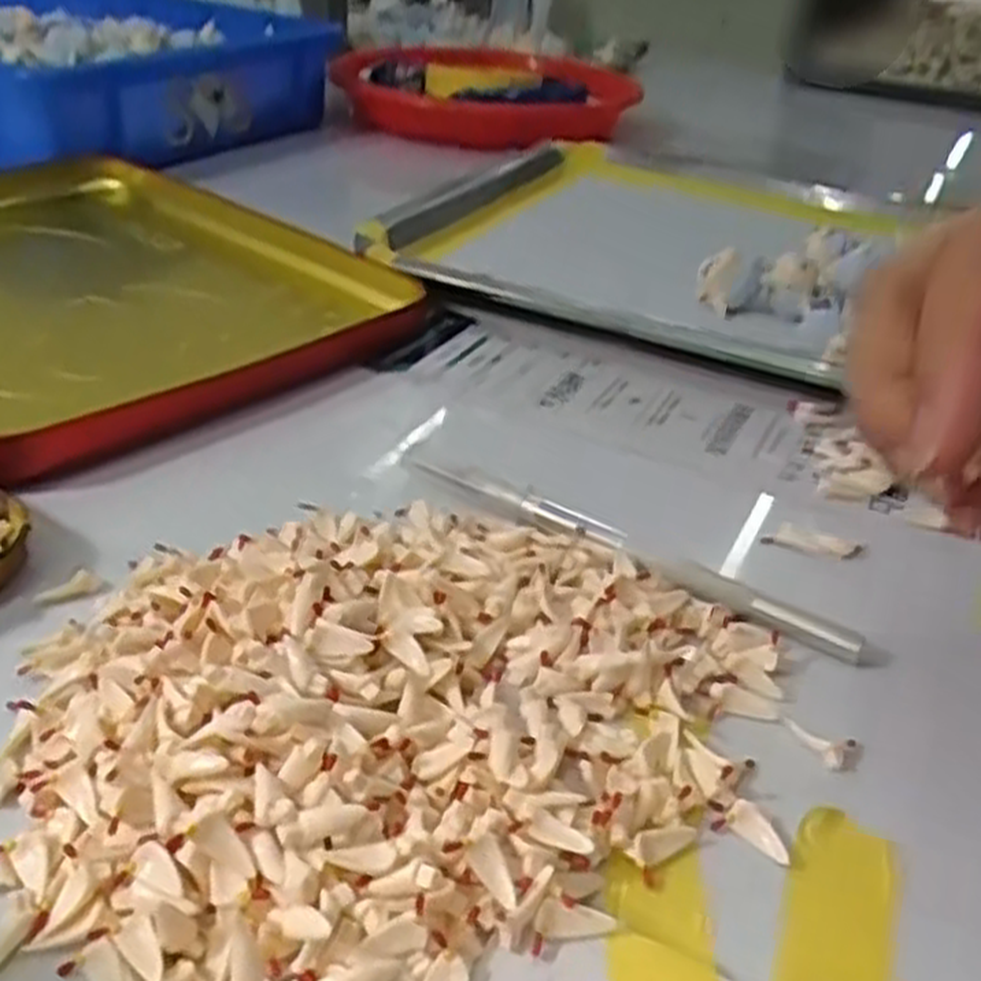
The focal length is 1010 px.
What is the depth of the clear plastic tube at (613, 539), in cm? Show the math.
Edges: (414, 461), (864, 651)
Physical size: about 13.9 cm
Size in pixels = sqrt((864 - 414)^2 + (651 - 461)^2) = 488 px
Depth = focal length * physical size / size in pixels = 1010 * 13.9 / 488 = 28.8 cm
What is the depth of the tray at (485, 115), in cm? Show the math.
Edges: (328, 72), (643, 98)
Physical size: about 23.3 cm
Size in pixels = sqrt((643 - 328)^2 + (98 - 72)^2) = 316 px
Depth = focal length * physical size / size in pixels = 1010 * 23.3 / 316 = 74.5 cm
